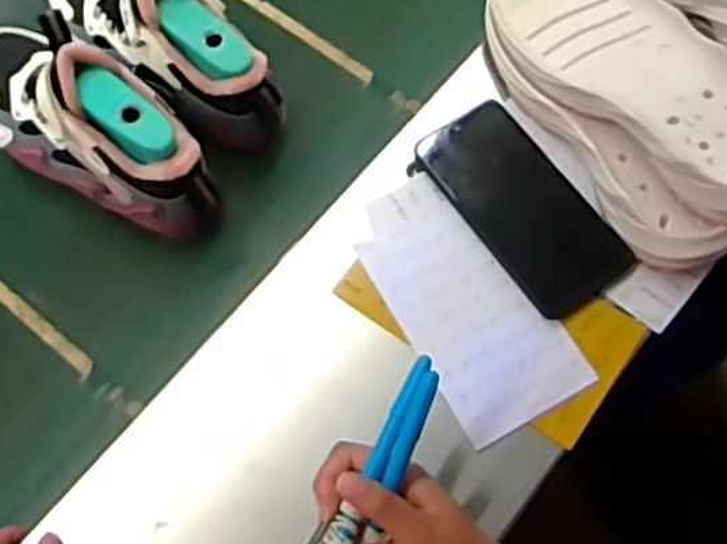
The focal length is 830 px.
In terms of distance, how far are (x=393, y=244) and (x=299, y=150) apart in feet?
0.399

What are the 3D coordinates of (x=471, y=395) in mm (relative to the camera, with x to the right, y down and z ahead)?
(71, 81, 541)

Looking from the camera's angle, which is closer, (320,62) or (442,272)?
(442,272)

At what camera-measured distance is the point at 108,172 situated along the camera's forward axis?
57.7 centimetres

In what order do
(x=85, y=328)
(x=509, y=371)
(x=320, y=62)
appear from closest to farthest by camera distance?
(x=509, y=371), (x=85, y=328), (x=320, y=62)

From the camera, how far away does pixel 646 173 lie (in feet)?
1.859

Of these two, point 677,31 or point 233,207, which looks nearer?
point 677,31

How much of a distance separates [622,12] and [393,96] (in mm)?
184

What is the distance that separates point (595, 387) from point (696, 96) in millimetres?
204

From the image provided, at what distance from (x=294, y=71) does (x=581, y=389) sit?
1.142ft

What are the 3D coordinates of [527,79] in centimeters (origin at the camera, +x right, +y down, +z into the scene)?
(12.0, -14.1, 60.3)

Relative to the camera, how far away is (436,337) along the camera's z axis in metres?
0.554

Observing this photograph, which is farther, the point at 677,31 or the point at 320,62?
the point at 320,62

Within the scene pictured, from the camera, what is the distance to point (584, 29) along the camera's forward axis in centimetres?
60.2

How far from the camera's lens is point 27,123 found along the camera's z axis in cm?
62.1

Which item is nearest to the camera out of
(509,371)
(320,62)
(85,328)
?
(509,371)

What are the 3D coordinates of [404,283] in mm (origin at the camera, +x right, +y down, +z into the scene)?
(28, 8, 566)

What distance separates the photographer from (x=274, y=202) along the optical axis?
63.1 centimetres

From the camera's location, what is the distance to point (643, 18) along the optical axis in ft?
1.932

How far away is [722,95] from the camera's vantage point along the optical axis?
0.541 m

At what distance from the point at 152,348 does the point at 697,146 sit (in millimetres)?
399

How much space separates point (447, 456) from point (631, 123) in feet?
0.835

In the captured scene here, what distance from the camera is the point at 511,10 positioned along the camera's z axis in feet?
2.032
